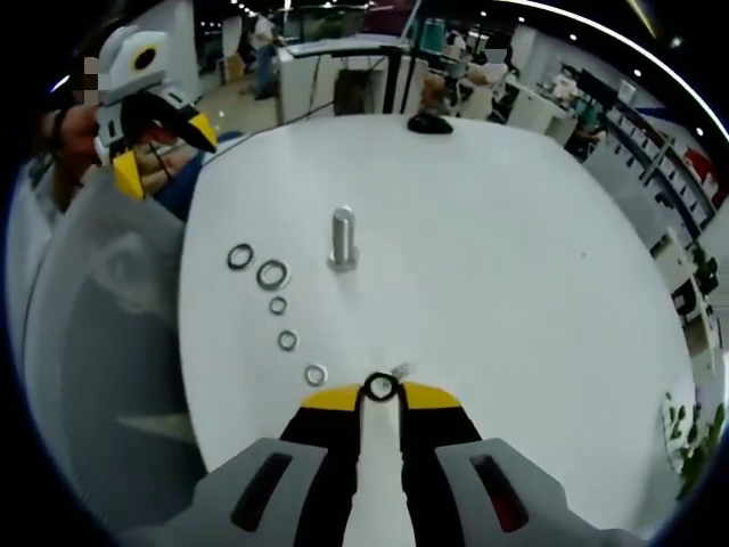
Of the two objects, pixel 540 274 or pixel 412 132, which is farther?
pixel 412 132

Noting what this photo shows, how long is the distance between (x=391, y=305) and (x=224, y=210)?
25.5 centimetres

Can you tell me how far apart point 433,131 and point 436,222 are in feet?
0.938

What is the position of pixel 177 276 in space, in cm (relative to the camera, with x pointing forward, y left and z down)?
(23.3, 24.9, -0.2)

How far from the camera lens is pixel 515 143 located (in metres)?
0.520

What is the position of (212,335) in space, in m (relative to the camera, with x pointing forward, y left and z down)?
(0.192, 0.156, 0.056)

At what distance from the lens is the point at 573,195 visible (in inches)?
16.78

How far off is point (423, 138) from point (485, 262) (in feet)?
1.018

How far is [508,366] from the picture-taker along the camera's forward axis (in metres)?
0.204

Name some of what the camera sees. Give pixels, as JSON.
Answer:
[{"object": "small washer", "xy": [381, 386]}]

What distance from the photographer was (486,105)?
1543 mm

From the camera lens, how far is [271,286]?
0.738ft

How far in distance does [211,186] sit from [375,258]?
0.293 meters

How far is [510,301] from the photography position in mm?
244

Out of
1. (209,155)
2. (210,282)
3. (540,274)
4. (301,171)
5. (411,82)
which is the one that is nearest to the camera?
(210,282)

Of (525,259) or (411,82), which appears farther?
(411,82)

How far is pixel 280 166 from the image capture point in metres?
0.332

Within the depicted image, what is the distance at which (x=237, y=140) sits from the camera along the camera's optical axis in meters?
0.383
